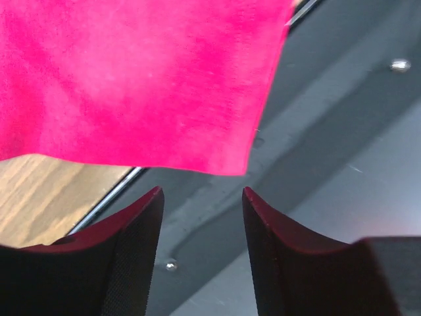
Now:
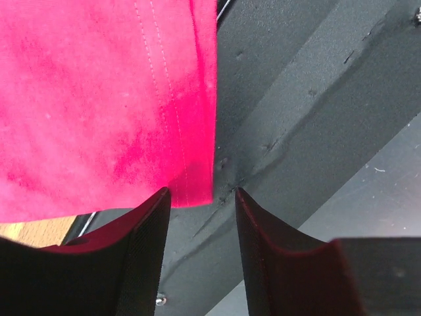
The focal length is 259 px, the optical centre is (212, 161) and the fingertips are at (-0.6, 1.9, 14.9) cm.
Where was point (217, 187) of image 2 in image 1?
[249, 163]
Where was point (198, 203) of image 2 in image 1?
[234, 173]
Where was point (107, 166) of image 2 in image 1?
[175, 127]
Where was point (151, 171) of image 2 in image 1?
[206, 139]
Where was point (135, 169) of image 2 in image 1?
[195, 135]
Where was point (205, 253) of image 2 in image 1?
[223, 222]
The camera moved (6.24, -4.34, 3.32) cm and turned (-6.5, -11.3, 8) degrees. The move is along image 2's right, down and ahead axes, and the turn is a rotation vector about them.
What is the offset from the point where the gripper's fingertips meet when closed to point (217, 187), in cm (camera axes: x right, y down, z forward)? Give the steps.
Match in image 1: (249, 163)
Lens distortion: small
Corrected for the turn = (249, 163) rotated by (6.5, 11.3, -8) degrees = (301, 124)
Shift in x = 301 - 217 = 84 px
Pixels from centre = 301 - 212 = 89 px
Depth = (focal length * move right - pixels from centre * move ahead) / shift = (259 * 6.24 - 89 * 3.32) / 84 = (1616.16 - 295.48) / 84 = 1320.68 / 84 = 15.7 cm
Right of the camera = (x - centre x) * depth / focal length = (217 - 212) * 15.7 / 259 = 0.3 cm
Down from the camera = (y - centre y) * depth / focal length = (187 - 161) * 15.7 / 259 = 1.6 cm
Offset = (right, down, depth) - fingertips = (0.3, 1.6, 15.7) - (-0.6, 1.9, 14.9) = (0.9, -0.3, 0.8) cm
Between the fingers? maybe
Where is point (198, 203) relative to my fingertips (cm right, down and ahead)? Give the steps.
Match in image 1: (234, 173)
Lens distortion: small
Corrected for the turn = (234, 173) rotated by (6.5, 11.3, -8) degrees = (286, 136)
Shift in x = 286 - 198 = 88 px
Pixels from centre = 286 - 212 = 74 px
Depth = (focal length * move right - pixels from centre * move ahead) / shift = (259 * 6.24 - 74 * 3.32) / 88 = (1616.16 - 245.68) / 88 = 1370.48 / 88 = 15.6 cm
Right of the camera = (x - centre x) * depth / focal length = (198 - 212) * 15.6 / 259 = -0.8 cm
Down from the camera = (y - centre y) * depth / focal length = (203 - 161) * 15.6 / 259 = 2.5 cm
Offset = (right, down, depth) - fingertips = (-0.8, 2.5, 15.6) - (-0.6, 1.9, 14.9) = (-0.2, 0.6, 0.7) cm
Between the fingers? yes
